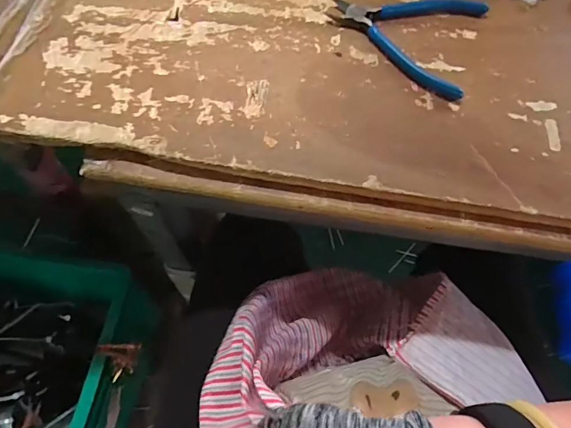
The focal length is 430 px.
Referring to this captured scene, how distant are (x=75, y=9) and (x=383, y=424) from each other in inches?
17.13

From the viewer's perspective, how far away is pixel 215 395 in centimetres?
36.8

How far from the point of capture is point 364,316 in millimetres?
505

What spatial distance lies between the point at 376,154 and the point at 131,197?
8.92 inches

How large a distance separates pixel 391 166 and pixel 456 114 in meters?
0.08

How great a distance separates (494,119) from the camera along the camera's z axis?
35.5 cm

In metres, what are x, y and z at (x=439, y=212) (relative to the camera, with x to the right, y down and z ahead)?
(0.121, -0.001, 0.334)

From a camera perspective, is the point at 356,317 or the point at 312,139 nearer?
the point at 312,139

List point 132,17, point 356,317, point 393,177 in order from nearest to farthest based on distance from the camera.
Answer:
point 393,177, point 132,17, point 356,317

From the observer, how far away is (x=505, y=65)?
0.38m

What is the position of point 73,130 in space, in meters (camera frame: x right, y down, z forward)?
(-0.169, -0.067, 0.346)

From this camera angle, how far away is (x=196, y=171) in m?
0.35

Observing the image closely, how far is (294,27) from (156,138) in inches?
6.73

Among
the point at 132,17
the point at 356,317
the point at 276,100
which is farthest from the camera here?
the point at 356,317

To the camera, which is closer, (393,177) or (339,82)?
(393,177)

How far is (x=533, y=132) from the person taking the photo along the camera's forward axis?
0.35 m

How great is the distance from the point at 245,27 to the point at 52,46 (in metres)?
0.17

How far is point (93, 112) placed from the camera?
13.99 inches

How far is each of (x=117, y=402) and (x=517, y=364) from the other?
578 millimetres

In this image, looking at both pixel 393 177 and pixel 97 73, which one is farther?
pixel 97 73

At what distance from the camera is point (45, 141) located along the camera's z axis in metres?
0.35

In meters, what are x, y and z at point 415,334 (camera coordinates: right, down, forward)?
(0.131, 0.122, 0.428)

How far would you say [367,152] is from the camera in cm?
33.9
